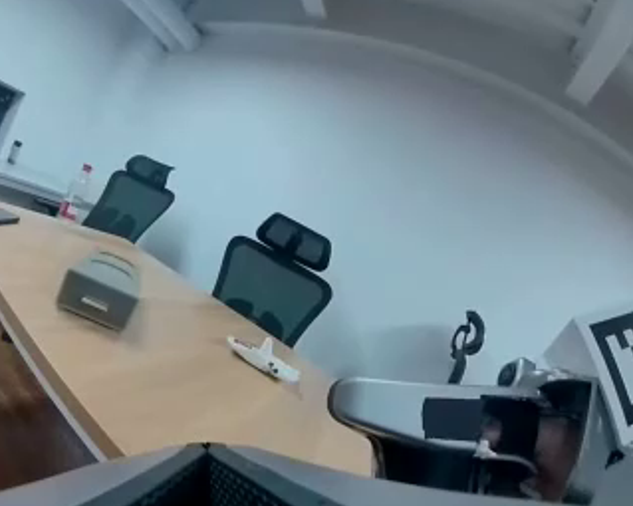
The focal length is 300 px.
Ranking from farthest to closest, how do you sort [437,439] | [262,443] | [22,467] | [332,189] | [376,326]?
[332,189] > [376,326] > [22,467] > [262,443] > [437,439]

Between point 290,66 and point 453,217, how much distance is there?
1.519 meters

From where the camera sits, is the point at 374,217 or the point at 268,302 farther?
the point at 374,217

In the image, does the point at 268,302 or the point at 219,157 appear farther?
the point at 219,157

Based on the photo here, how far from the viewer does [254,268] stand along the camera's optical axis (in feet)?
4.389

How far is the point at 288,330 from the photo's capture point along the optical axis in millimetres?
1333

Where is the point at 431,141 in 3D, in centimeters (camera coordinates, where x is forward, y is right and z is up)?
(189.2, 71.4, 66.6)

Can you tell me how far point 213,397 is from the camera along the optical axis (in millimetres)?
377

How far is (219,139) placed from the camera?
6.923 ft

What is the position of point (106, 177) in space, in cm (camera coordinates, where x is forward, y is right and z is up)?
(215.5, -174.8, 73.7)

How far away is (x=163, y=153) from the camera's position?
2156mm

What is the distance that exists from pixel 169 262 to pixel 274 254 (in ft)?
3.304

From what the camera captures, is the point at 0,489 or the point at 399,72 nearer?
the point at 0,489

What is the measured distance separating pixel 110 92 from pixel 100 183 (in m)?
0.948

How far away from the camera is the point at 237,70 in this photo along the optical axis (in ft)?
7.304

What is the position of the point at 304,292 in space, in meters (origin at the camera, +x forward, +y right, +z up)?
(1.389, -0.050, -0.179)

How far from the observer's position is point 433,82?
196.8cm

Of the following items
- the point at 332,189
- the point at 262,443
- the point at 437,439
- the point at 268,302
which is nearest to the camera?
the point at 437,439

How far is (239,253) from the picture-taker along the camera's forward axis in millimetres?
1329

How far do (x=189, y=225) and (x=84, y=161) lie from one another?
143.2 centimetres

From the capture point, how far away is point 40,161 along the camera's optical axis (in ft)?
6.136

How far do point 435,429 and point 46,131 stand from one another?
3.133 metres

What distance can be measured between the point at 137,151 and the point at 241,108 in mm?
948
